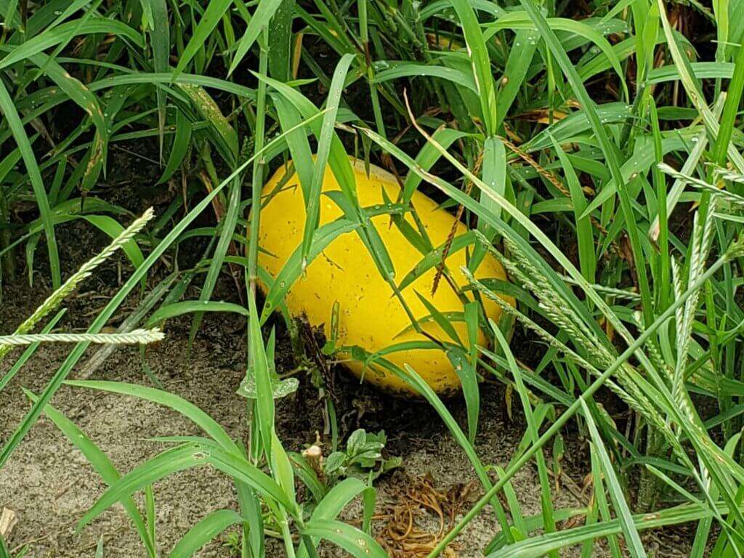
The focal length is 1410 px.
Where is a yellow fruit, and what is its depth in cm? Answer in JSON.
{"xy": [365, 280], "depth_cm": 82.1}
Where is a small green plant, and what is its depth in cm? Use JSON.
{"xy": [360, 458], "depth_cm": 75.3}
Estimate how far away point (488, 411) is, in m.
0.83
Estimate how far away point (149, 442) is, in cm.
80.1
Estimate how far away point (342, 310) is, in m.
0.82
